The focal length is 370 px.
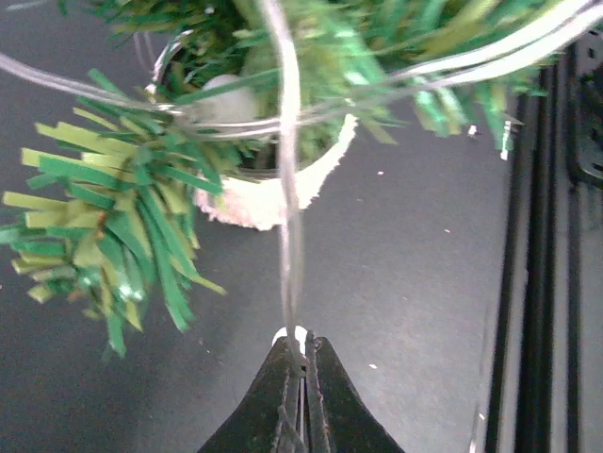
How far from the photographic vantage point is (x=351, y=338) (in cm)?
21.1

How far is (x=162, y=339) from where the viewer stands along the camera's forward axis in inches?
7.62

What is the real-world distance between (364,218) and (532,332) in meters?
0.133

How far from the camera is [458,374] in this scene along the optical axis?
213 mm

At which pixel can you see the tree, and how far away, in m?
(122, 217), 0.068 m

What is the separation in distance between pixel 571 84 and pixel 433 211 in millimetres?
213

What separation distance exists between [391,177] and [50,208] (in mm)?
231

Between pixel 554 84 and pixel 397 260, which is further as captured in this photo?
pixel 554 84

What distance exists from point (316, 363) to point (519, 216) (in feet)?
0.853

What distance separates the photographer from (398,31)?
3.76 inches

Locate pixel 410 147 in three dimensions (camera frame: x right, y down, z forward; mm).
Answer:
(81, -62, 280)

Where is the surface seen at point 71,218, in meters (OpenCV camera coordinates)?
(-0.040, -0.002, 0.063)

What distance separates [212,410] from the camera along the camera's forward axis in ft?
0.603

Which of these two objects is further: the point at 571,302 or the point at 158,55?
the point at 158,55

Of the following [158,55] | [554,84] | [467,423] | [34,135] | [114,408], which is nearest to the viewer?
[114,408]

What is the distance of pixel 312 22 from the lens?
0.276 feet

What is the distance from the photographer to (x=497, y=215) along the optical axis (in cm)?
26.7

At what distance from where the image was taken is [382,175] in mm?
264

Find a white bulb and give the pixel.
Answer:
[295,336]
